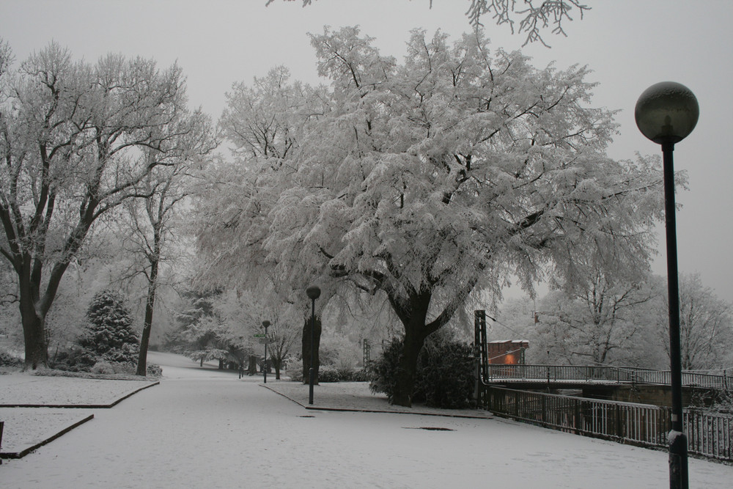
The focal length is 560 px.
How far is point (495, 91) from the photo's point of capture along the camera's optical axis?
17.3 m

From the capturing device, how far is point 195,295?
64938 millimetres

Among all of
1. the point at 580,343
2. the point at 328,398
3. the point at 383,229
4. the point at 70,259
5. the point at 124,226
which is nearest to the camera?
the point at 383,229

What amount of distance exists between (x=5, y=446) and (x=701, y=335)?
49.3 m

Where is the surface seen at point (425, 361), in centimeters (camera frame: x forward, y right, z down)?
(1977, 210, 415)

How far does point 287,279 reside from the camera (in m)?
18.1

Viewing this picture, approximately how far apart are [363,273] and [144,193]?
763 inches

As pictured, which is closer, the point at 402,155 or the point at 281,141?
the point at 402,155

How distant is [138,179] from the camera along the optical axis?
92.3ft

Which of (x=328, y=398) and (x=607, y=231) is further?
(x=328, y=398)

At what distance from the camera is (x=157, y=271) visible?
32.6 m

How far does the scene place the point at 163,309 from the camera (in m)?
48.2

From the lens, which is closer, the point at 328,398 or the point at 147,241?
the point at 328,398

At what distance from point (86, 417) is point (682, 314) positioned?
154 feet

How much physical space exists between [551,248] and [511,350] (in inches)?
1751

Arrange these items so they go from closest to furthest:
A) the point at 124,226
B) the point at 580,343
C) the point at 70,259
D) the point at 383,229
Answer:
the point at 383,229 < the point at 70,259 < the point at 124,226 < the point at 580,343

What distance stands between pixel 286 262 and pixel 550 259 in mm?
8297

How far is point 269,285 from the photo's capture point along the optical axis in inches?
890

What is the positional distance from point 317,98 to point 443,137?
5780 millimetres

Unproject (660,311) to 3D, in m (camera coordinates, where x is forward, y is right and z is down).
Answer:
(44.00, 23.31, 5.28)

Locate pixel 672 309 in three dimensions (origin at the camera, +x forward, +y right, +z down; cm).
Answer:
(421, 232, 49)

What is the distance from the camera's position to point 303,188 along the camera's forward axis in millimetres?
16000

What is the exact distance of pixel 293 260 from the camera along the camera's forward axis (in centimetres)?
1644
